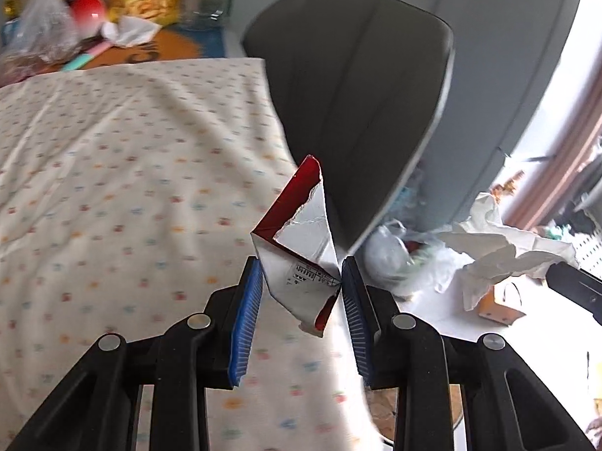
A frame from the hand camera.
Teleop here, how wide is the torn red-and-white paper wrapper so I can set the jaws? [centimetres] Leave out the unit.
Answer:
3.0
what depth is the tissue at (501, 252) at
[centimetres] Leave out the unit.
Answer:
14.1
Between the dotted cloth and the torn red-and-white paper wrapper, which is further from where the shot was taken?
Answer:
dotted cloth
